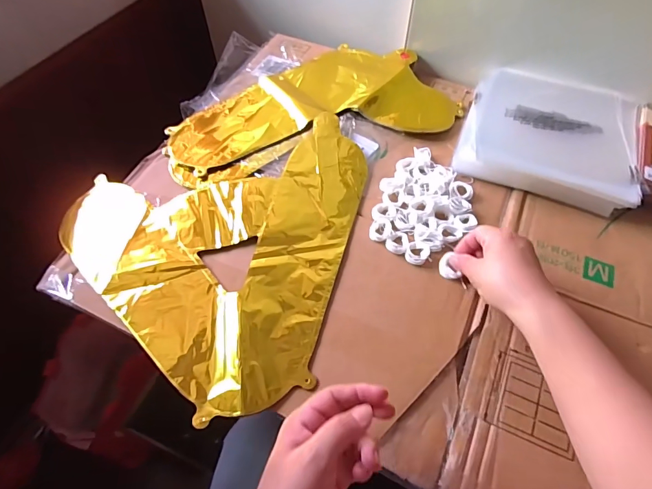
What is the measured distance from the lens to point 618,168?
0.532 metres

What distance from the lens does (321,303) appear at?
1.484 ft

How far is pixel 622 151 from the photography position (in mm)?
550

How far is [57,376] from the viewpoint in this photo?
2.644 feet

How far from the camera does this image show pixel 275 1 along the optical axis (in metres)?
0.785

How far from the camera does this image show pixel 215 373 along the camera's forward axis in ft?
1.340

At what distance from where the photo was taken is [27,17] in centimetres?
76.5

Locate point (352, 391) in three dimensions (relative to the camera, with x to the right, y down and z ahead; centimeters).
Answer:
(2.1, 11.6, 32.4)

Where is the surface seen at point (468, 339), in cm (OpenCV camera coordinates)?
(15.2, 10.2, 43.6)

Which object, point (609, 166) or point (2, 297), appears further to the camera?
point (2, 297)

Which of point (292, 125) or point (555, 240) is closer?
point (555, 240)

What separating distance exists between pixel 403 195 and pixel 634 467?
13.65 inches

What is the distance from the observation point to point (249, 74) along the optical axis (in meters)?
0.685

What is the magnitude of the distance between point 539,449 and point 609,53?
563 millimetres

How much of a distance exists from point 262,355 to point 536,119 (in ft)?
1.631

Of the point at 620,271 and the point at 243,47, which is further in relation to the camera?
the point at 243,47

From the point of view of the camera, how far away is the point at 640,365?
1.378 ft

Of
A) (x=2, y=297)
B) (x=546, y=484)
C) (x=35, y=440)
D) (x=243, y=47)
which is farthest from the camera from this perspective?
(x=35, y=440)

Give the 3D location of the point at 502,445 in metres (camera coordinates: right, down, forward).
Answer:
(0.165, 0.187, 0.382)

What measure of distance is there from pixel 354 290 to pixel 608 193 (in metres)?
0.345

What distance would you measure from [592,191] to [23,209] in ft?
3.492

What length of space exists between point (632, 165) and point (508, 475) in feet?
1.385

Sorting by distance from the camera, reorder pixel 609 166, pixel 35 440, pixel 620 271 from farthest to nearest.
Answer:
pixel 35 440
pixel 609 166
pixel 620 271
